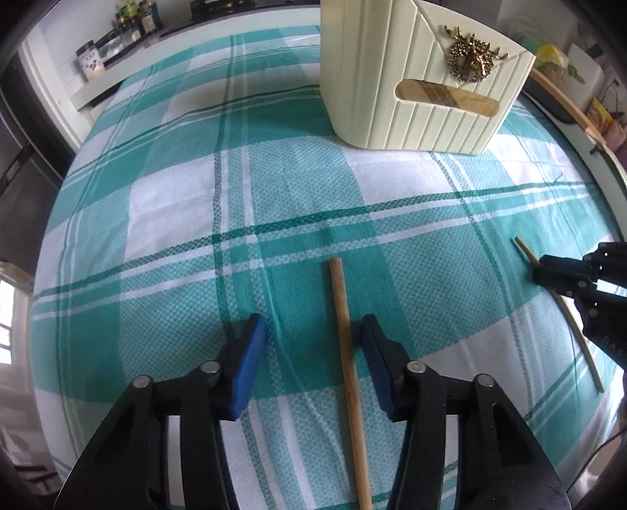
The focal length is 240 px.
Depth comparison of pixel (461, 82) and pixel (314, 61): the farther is pixel (314, 61).
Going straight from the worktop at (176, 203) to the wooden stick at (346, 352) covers 15.2 cm.
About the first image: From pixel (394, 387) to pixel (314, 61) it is 36.5 cm.
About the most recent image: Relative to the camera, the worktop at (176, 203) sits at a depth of 15.6 cm.
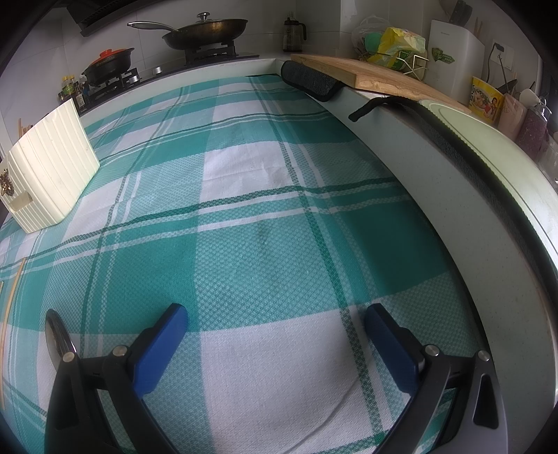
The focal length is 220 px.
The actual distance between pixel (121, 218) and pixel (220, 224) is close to 10.4 cm.
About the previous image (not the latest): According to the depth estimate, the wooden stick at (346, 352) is 11.6 cm from the camera.
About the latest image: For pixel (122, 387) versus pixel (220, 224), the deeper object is pixel (220, 224).
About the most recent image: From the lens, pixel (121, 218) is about 15.8 cm away.
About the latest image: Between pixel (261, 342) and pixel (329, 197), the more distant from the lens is pixel (329, 197).
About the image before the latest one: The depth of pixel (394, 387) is 6.9 cm.
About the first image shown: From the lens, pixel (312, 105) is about 20.0 cm away.
